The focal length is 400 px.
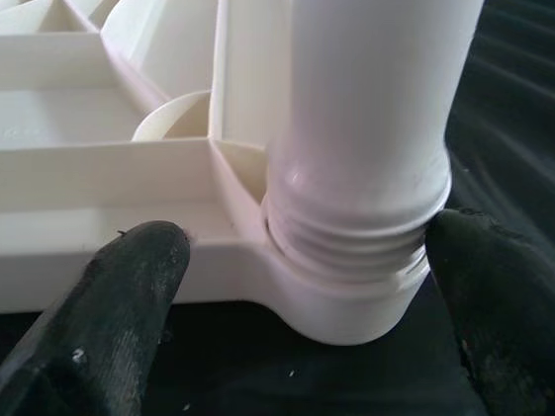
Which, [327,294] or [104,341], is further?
[327,294]

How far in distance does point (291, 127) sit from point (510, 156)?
0.159 m

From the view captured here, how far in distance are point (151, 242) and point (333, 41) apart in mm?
53

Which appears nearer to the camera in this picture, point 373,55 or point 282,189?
point 373,55

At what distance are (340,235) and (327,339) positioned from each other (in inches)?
1.74

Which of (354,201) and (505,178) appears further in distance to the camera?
(505,178)

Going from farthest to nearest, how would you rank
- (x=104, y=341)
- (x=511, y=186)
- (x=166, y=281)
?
(x=511, y=186) > (x=166, y=281) > (x=104, y=341)

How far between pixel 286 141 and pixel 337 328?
56 mm

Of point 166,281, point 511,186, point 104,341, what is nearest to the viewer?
point 104,341

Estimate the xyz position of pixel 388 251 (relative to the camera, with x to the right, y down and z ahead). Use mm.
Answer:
(25, 10, 92)

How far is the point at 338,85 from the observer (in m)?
0.073

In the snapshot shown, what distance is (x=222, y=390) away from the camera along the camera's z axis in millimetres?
118

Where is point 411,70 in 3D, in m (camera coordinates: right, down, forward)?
(0.023, -0.024, 0.070)

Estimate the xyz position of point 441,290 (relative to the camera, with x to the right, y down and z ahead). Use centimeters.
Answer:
(3.5, 1.7, 8.6)

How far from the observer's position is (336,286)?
10.0cm

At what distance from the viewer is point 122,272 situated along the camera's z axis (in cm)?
7.1

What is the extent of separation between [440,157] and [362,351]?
67 mm

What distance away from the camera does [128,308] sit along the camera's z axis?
2.64 inches

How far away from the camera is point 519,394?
0.063 metres

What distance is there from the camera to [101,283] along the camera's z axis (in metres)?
0.067

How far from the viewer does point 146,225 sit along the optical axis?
0.088 m

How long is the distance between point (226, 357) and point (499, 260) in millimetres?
85

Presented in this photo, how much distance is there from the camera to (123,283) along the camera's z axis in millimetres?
69
